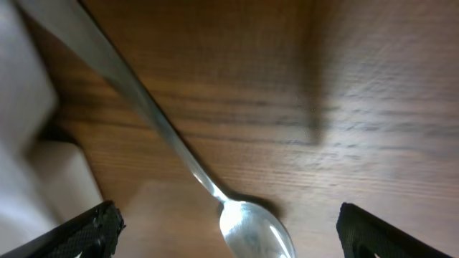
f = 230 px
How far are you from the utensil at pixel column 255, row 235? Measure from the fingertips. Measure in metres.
0.066m
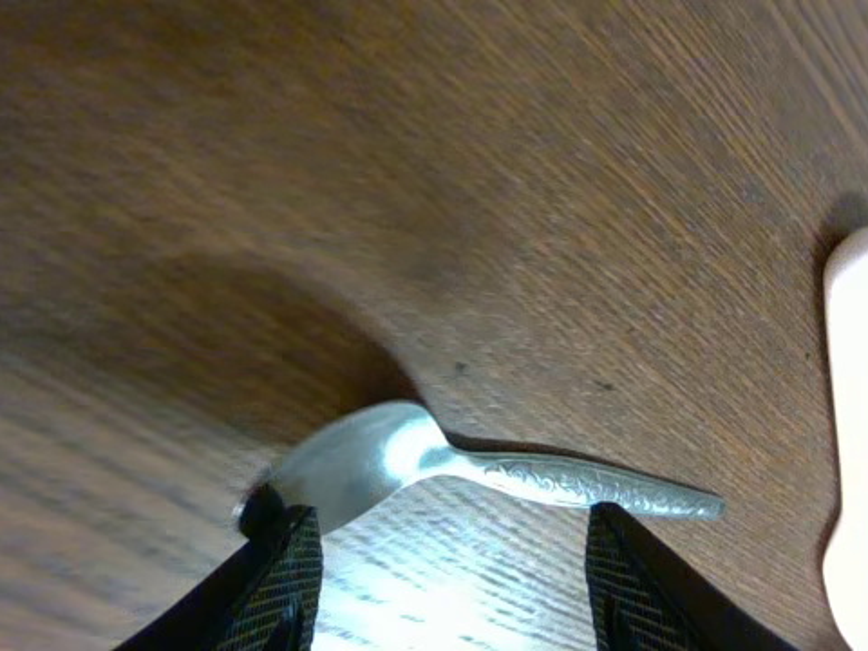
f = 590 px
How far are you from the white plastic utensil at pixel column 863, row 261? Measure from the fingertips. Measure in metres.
0.122m
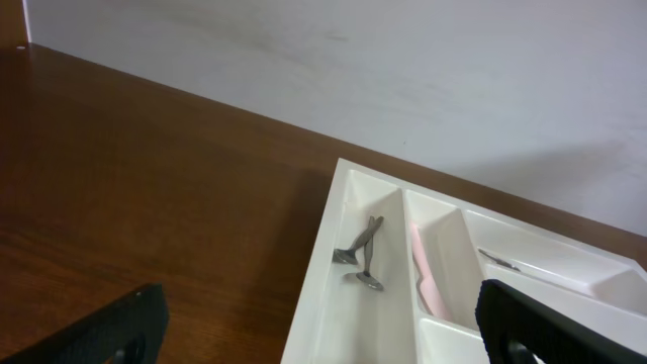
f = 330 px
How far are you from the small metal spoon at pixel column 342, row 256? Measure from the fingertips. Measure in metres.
0.263m
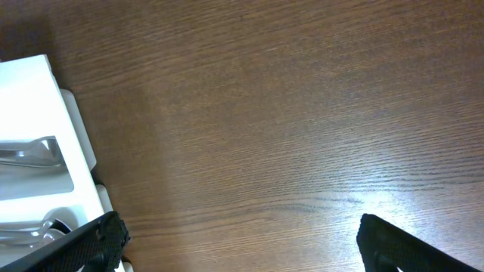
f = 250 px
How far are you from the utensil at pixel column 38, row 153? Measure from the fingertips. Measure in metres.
0.270m
